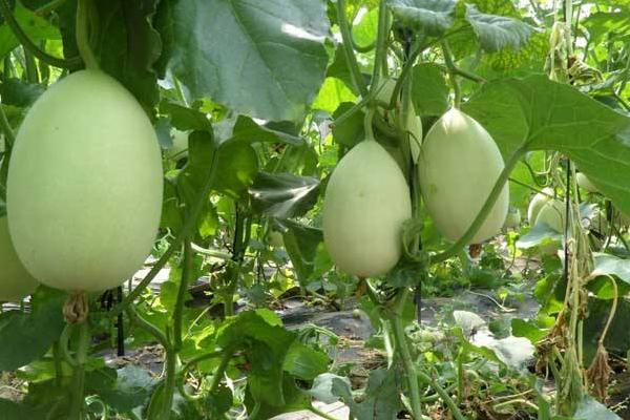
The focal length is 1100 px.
Ignore everything else; how wide is the hanging melon seen at <85, 184> (centimetres)? Round it.

approx. 12 cm

Set the gripper width for the thick stem seen at <176, 242>: how wide is it (centimetres)? Round it.

approx. 1 cm

What's your best estimate of how long the thick stem seen at <176, 242> is (centimetres)? Round it.

approx. 20 cm

How long would a straight line from the large green leaf seen at <284, 194> to the hanging melon seen at <85, 184> be (centimetres)? Round it.

approx. 51 cm

Between the large green leaf seen at <284, 194> and the thick stem seen at <176, 242>, what's closest to the camera?

the thick stem

Work out how long the hanging melon seen at <85, 184> is. I need it in centimetres. Round it.

approx. 17 cm

